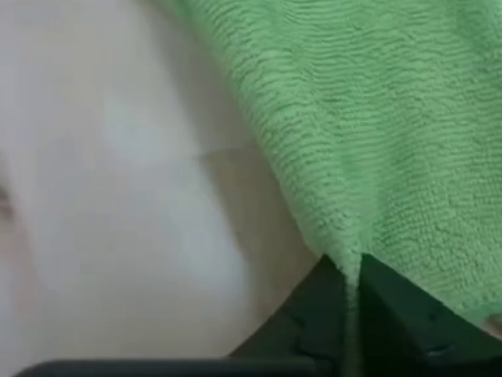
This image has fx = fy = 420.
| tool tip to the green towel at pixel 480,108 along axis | 43 mm |
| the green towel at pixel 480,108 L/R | right |
